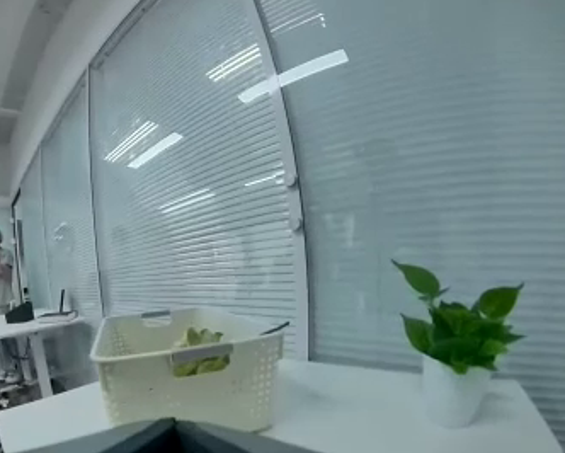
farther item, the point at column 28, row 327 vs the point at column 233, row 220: The point at column 28, row 327
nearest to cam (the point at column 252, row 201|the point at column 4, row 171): The point at column 252, row 201
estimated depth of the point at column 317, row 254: 641 millimetres
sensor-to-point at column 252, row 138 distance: 744 millimetres
